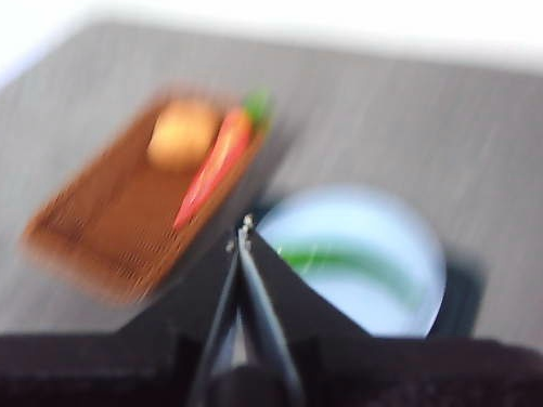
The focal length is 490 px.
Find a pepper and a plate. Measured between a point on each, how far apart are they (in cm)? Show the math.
Pepper: pixel (345, 262), depth ≈ 51.9 cm
Plate: pixel (361, 218), depth ≈ 55.6 cm
Offset in the image plane ≈ 4.9 cm
Depth offset = 55.6 - 51.9 = 3.7 cm
Total distance = sqrt(offset in the image plane^2 + depth offset^2) = sqrt(4.9^2 + 3.7^2) = 6.1 cm
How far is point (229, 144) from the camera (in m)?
0.600
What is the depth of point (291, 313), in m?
0.086
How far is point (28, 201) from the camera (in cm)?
68.6
